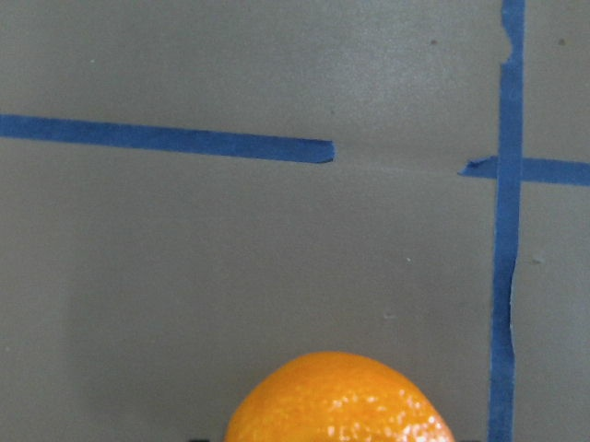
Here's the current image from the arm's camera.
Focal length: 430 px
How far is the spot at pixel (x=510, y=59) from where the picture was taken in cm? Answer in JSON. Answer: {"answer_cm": 18.1}
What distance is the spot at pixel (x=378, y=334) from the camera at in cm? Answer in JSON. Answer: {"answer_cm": 16.8}
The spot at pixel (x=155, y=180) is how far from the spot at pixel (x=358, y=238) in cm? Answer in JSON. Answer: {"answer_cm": 8.6}
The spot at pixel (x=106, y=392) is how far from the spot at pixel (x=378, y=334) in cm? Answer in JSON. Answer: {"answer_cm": 10.8}
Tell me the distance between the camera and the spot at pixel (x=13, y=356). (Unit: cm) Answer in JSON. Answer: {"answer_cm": 16.6}
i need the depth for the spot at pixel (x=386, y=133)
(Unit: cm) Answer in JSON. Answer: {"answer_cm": 17.7}
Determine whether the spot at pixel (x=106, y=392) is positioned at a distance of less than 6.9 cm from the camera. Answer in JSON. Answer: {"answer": false}
